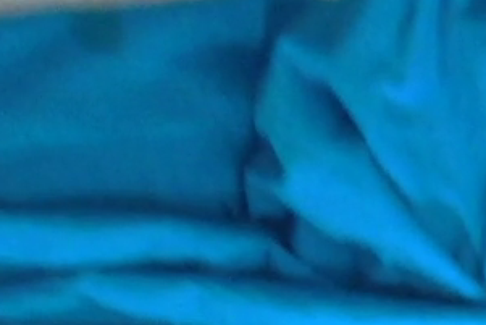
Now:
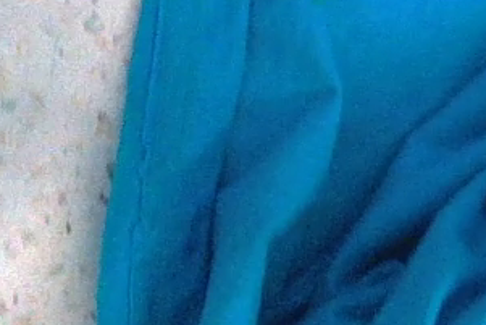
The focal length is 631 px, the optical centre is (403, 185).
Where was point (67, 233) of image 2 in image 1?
out of view
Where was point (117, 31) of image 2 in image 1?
out of view
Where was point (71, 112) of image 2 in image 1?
out of view
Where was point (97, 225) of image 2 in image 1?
out of view
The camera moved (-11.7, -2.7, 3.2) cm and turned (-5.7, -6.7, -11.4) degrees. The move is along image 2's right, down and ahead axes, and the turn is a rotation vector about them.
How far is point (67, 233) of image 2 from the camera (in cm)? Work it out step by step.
In image 1: out of view, so can't triangulate
Depth by eye ~ 14.1 cm
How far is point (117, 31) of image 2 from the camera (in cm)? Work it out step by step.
In image 1: out of view, so can't triangulate
Depth by eye ~ 14.3 cm
